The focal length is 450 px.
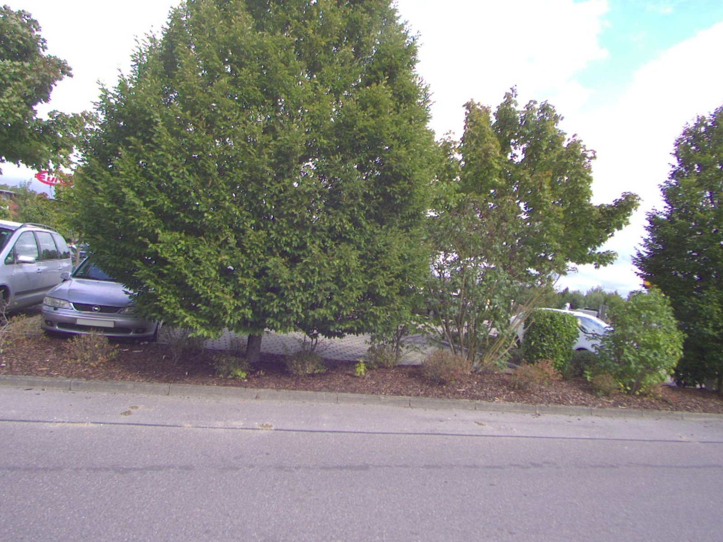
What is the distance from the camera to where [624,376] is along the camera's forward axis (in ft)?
26.0

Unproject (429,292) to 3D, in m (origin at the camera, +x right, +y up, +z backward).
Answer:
(1.02, -0.33, -6.87)

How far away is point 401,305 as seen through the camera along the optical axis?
5.84 m

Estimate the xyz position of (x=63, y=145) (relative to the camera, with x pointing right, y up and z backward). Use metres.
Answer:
(-7.12, 2.90, -10.32)

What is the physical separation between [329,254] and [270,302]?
1.23 m

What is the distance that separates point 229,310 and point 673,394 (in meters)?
7.66

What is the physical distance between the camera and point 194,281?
454cm

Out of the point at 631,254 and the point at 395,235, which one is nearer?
the point at 395,235

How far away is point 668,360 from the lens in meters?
7.75

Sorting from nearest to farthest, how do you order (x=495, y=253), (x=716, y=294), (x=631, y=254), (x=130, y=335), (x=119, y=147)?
(x=119, y=147), (x=130, y=335), (x=495, y=253), (x=716, y=294), (x=631, y=254)

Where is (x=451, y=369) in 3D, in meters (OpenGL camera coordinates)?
(1.31, -1.39, -6.58)

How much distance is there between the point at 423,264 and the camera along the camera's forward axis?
5.85 meters

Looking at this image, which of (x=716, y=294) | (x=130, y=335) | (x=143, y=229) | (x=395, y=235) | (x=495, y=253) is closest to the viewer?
(x=143, y=229)

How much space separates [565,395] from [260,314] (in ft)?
16.7

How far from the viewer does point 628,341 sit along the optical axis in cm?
811

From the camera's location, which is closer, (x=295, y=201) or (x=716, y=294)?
(x=295, y=201)

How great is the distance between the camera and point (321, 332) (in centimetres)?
637

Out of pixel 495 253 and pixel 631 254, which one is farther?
pixel 631 254

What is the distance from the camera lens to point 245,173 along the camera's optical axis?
4631 mm

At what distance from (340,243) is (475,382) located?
2.95m

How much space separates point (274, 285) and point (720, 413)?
7.97 meters

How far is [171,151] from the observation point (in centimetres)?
449

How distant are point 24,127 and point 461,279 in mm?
8916
